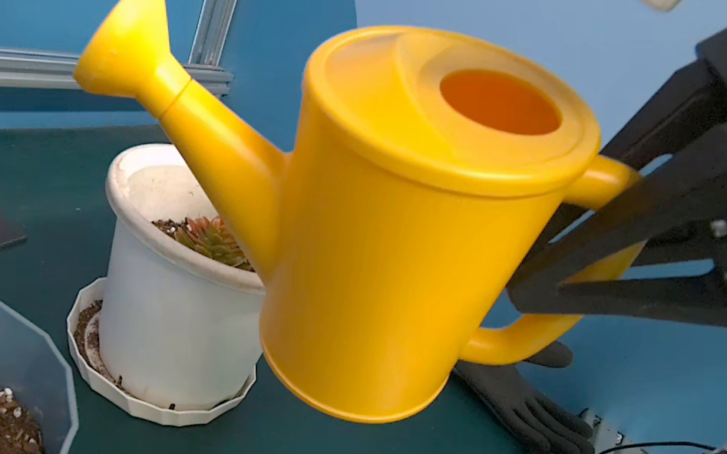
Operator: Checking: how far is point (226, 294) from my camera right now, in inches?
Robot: 12.1 inches
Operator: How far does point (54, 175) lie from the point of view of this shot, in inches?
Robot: 21.1 inches
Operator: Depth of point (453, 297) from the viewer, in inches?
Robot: 7.0 inches
